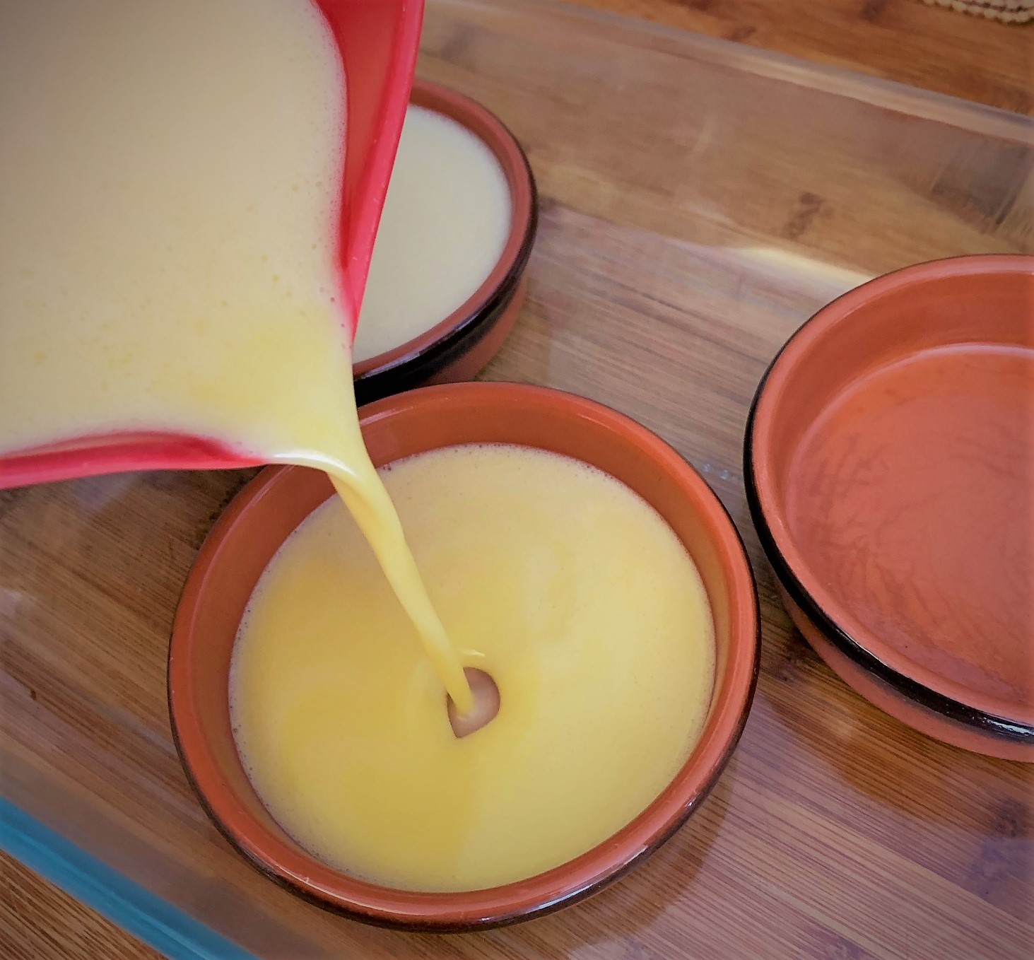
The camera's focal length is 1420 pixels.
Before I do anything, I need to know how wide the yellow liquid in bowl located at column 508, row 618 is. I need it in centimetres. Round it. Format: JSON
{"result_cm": 10}
